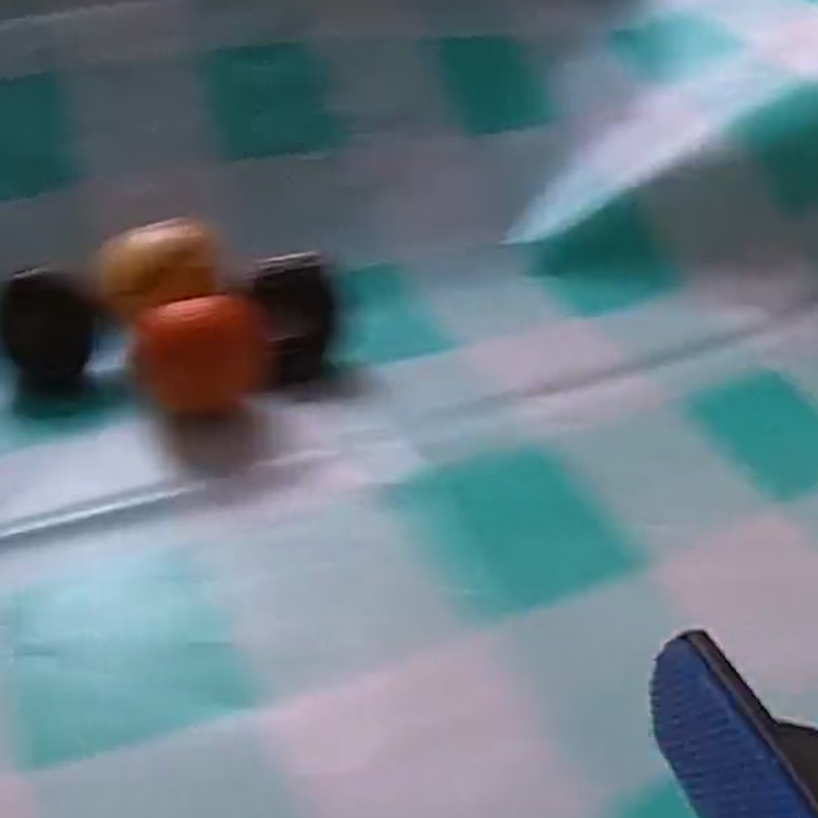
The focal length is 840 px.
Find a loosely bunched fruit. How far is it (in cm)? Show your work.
Location: (168, 316)
Opposite edges: (134, 374), (272, 344)
Apparent size = sqrt((272 - 134)^2 + (374 - 344)^2) = 141 px
True size ≈ 4.3 cm
Distance from the camera = focal length * true size / apparent size = 840 * 4.3 / 141 = 25.6 cm
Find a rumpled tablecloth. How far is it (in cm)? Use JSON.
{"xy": [458, 467], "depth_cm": 24.8}
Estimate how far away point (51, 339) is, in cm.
26.7
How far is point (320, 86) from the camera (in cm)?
34.7
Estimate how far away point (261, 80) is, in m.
0.339
